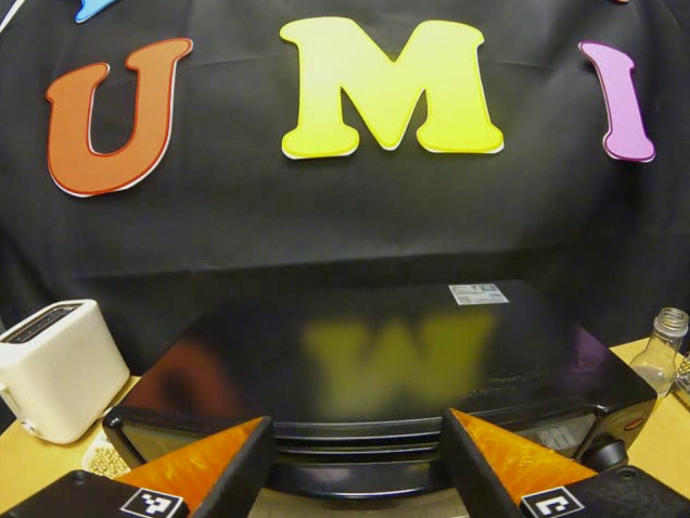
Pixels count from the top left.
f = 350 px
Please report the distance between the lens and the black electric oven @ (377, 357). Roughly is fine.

Approximately 20 cm.

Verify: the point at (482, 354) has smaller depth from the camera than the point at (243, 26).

Yep.

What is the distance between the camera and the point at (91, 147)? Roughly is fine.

Approximately 44 cm.

